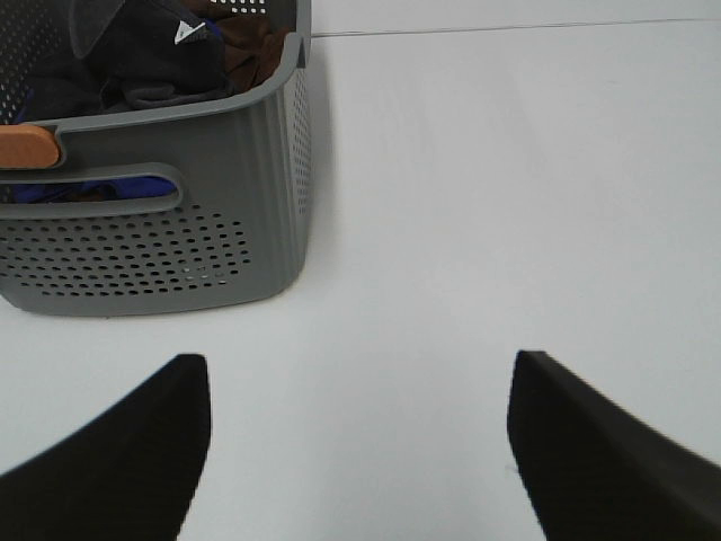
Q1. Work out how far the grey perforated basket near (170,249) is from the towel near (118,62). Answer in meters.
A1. 0.167 m

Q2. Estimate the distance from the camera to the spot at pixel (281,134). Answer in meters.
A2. 0.326 m

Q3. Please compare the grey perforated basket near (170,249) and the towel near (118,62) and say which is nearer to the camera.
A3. the grey perforated basket

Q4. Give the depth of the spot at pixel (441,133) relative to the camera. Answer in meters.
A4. 0.572 m

